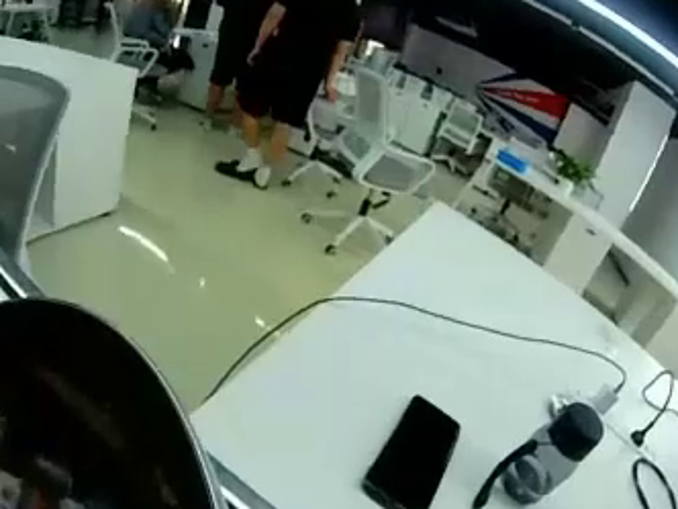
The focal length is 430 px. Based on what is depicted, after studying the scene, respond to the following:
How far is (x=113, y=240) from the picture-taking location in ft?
5.834

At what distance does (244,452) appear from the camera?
359 millimetres

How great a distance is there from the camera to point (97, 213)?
5.978 ft

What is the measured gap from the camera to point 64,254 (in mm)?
1569

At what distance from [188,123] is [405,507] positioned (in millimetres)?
3709

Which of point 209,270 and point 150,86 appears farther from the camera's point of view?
point 150,86

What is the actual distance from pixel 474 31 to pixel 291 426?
5.251 m

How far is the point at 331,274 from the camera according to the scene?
87.70 inches

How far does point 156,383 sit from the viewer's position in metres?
0.114

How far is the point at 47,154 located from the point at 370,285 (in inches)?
23.90

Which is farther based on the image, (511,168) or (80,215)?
(511,168)

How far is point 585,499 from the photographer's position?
0.484 metres

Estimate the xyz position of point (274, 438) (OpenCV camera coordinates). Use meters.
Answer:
(-0.058, 0.177, 0.386)

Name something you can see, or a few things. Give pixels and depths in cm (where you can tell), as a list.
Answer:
- white table (489, 503): 41.9 cm
- cable (429, 313)
- black phone (409, 458): 42.3 cm
- bowl (9, 483): 12.7 cm

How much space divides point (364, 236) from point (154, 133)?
1810 millimetres

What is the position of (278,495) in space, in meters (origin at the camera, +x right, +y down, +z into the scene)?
(-0.045, 0.210, 0.334)

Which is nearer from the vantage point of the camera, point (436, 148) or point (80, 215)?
point (80, 215)

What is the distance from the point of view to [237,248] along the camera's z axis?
210.7 centimetres
